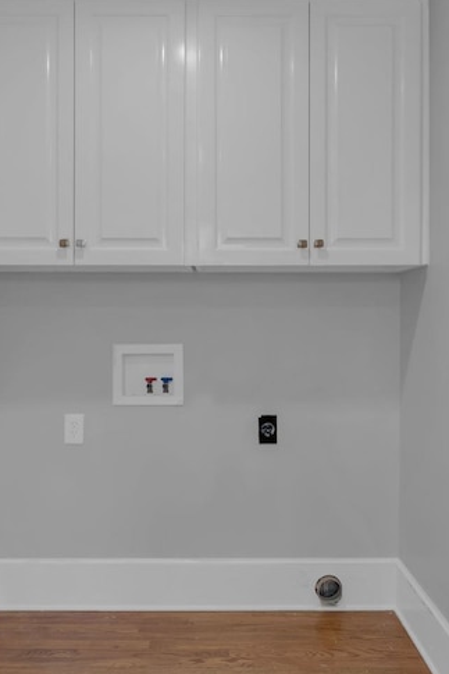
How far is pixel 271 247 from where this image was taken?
2.26 meters

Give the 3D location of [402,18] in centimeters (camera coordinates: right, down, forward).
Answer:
(60, -107, 222)

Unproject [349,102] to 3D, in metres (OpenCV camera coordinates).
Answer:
(0.42, -0.79, 2.23)

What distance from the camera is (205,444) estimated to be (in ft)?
8.42

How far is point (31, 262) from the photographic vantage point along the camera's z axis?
225 centimetres

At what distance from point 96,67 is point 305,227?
34.5 inches

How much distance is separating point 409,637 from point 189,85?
2030 millimetres

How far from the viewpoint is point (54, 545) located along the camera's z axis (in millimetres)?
2566

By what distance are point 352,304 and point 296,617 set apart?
1.19 m

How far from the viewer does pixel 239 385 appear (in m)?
2.56

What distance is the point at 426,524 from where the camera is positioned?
2248 mm

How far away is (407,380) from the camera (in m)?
2.45

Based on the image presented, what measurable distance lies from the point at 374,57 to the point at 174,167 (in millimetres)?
770

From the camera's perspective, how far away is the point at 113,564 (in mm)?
2550

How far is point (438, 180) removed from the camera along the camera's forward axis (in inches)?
84.1

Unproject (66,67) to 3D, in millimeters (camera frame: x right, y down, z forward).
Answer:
(-528, -898, 2209)

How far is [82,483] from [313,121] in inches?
62.0

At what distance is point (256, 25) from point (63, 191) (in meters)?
0.85
